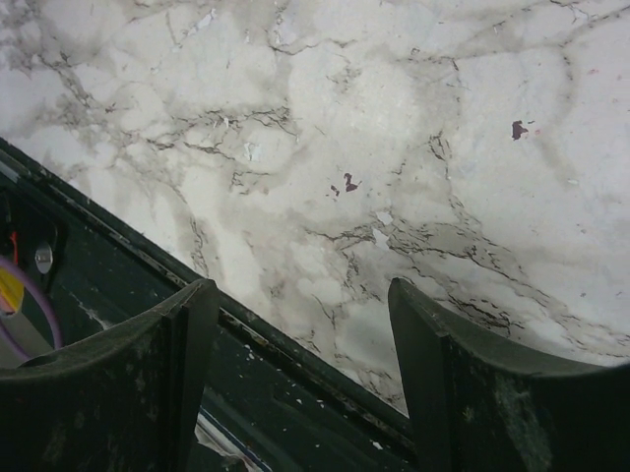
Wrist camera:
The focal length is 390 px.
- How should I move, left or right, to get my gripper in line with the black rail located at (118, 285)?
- Going by the photo, left.
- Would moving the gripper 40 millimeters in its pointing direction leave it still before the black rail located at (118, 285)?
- Yes.
